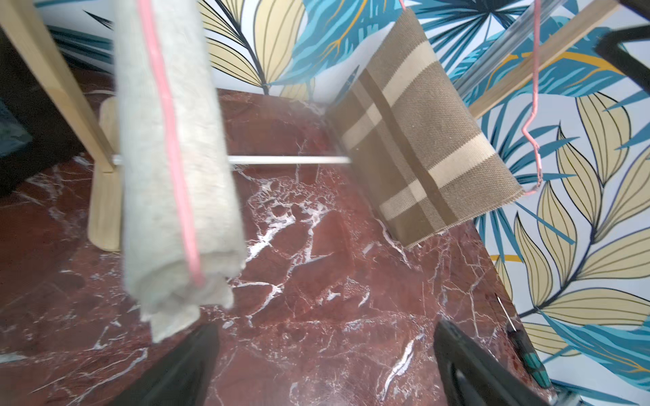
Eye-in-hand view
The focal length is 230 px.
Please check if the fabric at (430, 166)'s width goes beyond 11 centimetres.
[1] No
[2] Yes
[2] Yes

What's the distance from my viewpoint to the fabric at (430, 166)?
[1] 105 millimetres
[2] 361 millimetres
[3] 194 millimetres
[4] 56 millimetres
[2] 361 millimetres

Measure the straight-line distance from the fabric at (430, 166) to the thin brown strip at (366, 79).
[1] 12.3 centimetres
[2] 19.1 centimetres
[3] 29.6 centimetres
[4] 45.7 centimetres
[2] 19.1 centimetres

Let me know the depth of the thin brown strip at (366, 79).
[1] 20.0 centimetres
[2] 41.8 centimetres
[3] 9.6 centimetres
[2] 41.8 centimetres

